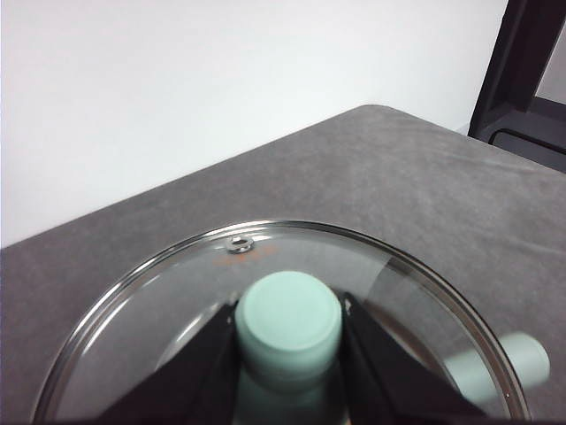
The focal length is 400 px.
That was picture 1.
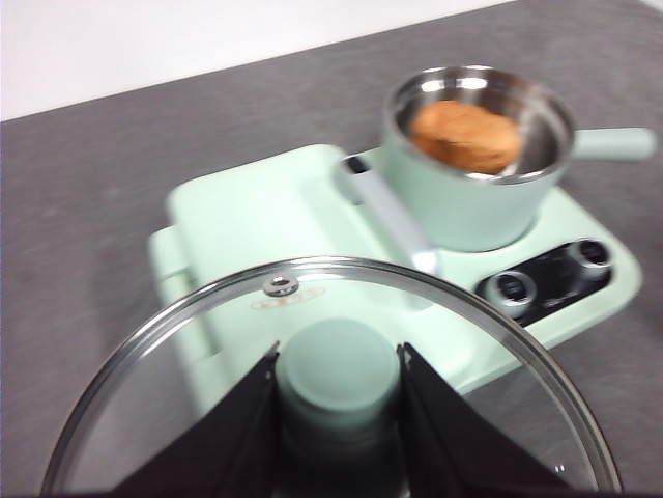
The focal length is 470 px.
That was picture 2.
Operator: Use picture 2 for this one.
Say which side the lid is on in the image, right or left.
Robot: Left
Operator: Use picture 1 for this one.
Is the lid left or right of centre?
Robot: Left
